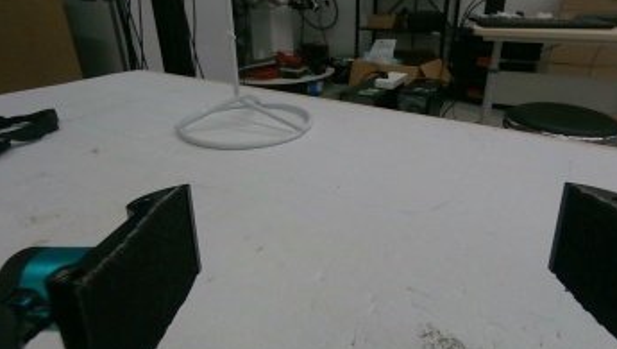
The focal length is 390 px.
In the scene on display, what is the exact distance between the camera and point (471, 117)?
7.025 ft

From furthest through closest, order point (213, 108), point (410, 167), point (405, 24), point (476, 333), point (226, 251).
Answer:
point (405, 24) → point (213, 108) → point (410, 167) → point (226, 251) → point (476, 333)

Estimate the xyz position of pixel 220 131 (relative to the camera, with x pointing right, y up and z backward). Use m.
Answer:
(-0.087, 0.043, -0.398)

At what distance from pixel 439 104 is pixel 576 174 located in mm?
1697

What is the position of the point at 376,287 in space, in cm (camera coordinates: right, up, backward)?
(3.3, -5.5, -18.7)

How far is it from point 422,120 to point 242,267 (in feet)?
0.934

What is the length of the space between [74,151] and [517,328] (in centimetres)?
37.0

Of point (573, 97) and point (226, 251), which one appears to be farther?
point (573, 97)

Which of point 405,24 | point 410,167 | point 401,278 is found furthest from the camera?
point 405,24

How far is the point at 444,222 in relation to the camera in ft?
0.772

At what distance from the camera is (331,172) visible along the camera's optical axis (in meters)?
0.305

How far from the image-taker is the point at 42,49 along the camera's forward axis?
1.357 metres

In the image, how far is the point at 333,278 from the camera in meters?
0.194

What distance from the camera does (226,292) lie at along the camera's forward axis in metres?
0.188

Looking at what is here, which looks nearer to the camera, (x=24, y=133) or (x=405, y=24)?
(x=24, y=133)

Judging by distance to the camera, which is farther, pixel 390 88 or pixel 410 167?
pixel 390 88

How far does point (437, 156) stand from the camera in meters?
0.328

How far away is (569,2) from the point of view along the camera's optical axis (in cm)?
194.6

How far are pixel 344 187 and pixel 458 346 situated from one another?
0.146 metres

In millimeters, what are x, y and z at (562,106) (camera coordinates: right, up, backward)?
(814, 218, -1197)

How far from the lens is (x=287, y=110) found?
0.458 m

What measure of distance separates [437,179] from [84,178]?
10.61 inches

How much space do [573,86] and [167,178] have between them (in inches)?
67.09
